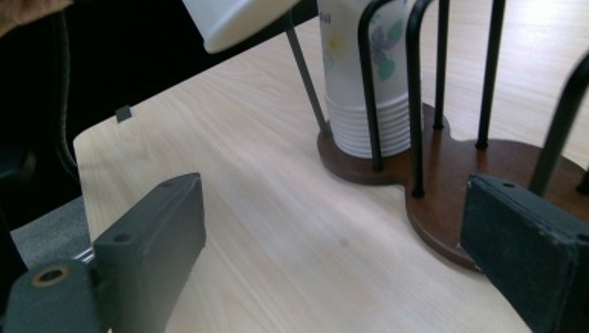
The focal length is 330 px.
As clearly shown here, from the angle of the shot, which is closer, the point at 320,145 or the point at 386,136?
the point at 386,136

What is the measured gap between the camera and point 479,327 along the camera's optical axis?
0.511 feet

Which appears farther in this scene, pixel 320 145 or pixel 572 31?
pixel 572 31

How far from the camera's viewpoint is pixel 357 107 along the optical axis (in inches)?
8.88

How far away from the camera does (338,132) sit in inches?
9.97

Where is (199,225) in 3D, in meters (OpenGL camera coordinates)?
(-0.027, -0.017, -0.097)

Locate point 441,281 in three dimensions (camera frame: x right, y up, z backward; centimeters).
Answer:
(8.0, -6.3, -17.7)

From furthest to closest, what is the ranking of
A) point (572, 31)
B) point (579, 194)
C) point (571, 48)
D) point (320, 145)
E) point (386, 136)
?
point (572, 31)
point (571, 48)
point (320, 145)
point (386, 136)
point (579, 194)

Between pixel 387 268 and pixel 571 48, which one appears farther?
pixel 571 48

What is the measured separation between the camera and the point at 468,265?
0.174 metres

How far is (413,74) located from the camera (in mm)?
163

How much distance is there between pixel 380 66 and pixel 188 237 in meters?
0.166

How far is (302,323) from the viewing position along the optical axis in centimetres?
18.1

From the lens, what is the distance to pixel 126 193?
322 millimetres

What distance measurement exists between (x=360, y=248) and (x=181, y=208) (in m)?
0.148

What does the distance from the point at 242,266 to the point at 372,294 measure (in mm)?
87

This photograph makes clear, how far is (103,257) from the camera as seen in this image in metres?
0.065

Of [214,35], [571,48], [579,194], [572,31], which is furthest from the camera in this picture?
[572,31]

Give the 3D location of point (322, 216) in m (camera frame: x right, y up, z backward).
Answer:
(0.020, -0.035, -0.236)

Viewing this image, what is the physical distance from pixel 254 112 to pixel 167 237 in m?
0.314

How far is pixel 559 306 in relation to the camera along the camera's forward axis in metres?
0.059

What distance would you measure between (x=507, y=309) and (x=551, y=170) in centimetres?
7.8

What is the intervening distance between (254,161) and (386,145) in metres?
0.123
